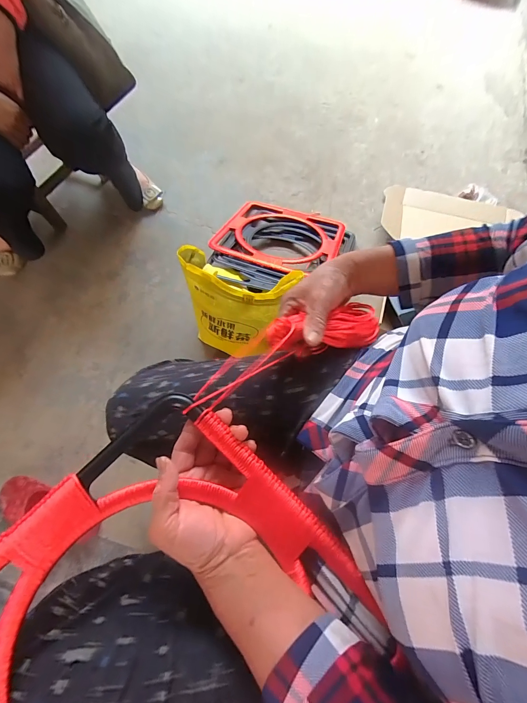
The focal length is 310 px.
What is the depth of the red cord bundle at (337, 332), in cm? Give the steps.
Opposite edges: (266, 329), (379, 325)
Actual size ≈ 13.9 cm
Size in the image = √((379 − 266)² + (329 − 325)²) = 113 px
Depth = focal length × actual size ÷ size in the image = 310 × 13.9 ÷ 113 = 38.1 cm
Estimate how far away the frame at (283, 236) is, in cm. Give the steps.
Opposite edges: (219, 229), (340, 254)
Actual size ≈ 35.9 cm
Size in the image = √((340 − 219)² + (254 − 229)²) = 124 px
Depth = focal length × actual size ÷ size in the image = 310 × 35.9 ÷ 124 = 89.8 cm
